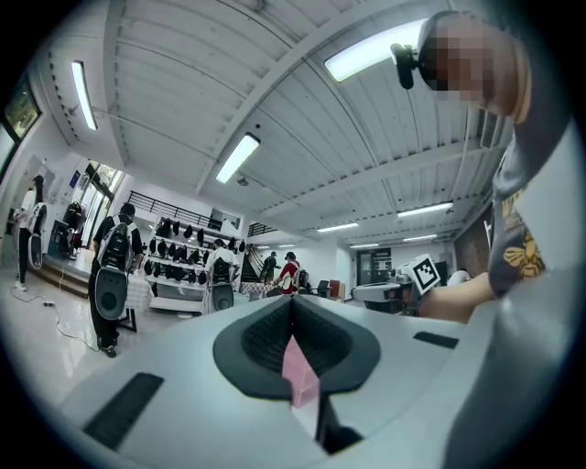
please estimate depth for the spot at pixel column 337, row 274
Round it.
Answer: 16 feet
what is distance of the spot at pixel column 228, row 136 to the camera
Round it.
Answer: 5 feet
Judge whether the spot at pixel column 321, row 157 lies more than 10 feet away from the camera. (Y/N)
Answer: N
